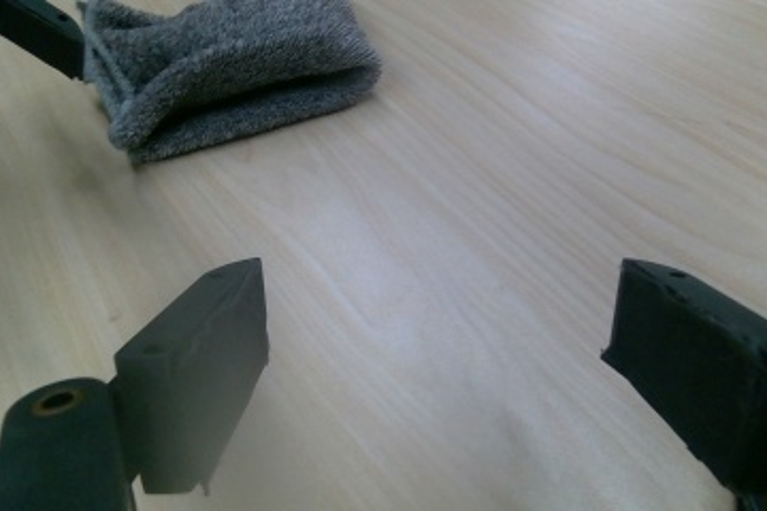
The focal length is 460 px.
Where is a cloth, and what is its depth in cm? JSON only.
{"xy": [222, 71], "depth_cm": 22.0}
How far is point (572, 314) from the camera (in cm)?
17.9
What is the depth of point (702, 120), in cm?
22.2
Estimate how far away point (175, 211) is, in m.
0.223
